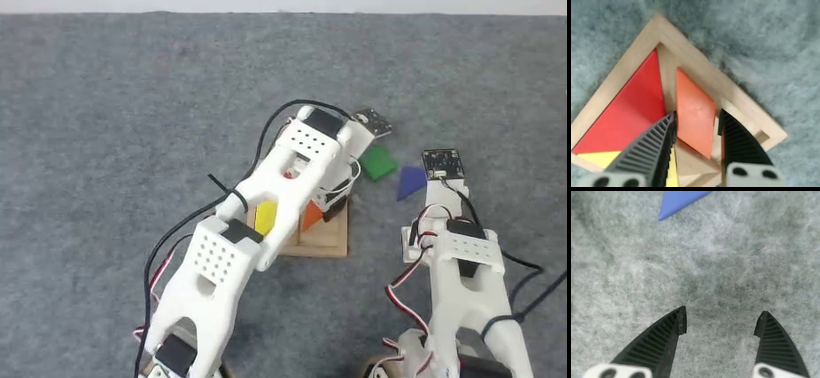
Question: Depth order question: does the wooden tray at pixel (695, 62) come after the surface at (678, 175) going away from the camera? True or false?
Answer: false

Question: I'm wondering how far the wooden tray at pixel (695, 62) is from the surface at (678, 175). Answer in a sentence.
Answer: The surface at (678, 175) and the wooden tray at pixel (695, 62) are 9.5 cm apart.

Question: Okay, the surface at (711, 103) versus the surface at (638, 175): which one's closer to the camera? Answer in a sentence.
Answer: Looking at the surface at (711, 103) and the surface at (638, 175), what sits nearer the lens is the surface at (638, 175).

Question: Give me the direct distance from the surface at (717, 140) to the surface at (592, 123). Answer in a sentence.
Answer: In the real scene, the surface at (717, 140) and the surface at (592, 123) are separated by 8.7 cm, point to point.

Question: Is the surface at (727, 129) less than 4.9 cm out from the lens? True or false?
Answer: false

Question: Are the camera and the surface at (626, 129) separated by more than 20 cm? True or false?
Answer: false

